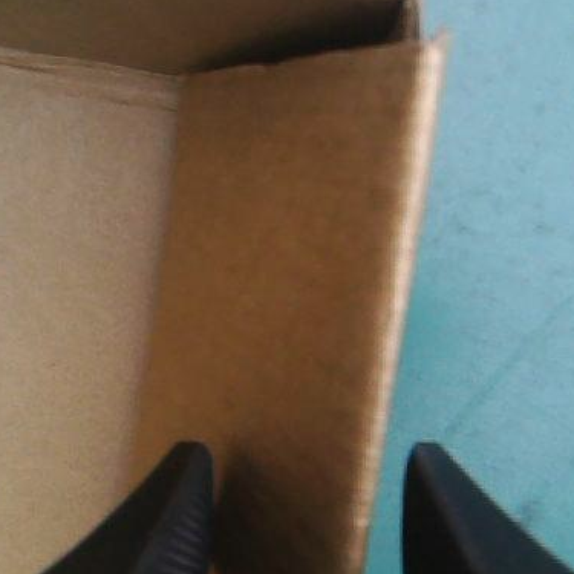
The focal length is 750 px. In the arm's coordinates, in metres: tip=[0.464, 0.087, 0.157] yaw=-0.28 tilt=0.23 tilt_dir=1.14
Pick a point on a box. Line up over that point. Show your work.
Box: pixel (118, 196)
Where the gripper would land: (307, 497)
Error right in the picture ≈ -0.044 m
Error up in the picture ≈ 0.047 m
Picture right, in the arm's axes = (cos(yaw), sin(yaw)) = (cos(-0.28), sin(-0.28)) = (0.961, -0.276)
Picture up, in the arm's axes = (-sin(yaw), cos(yaw)) = (0.276, 0.961)
Move = error right × picture right + error up × picture up = -0.044 × (0.961, -0.276) + 0.047 × (0.276, 0.961) = (-0.029, 0.057) m
New position = tip + move = (0.464, 0.087) + (-0.029, 0.057) = (0.435, 0.144) m
Distance to move = √((-0.029)² + 0.057²) = 0.064 m
Lined up before moving (within 0.02 m)? 0.064 ≥ 0.02, so no
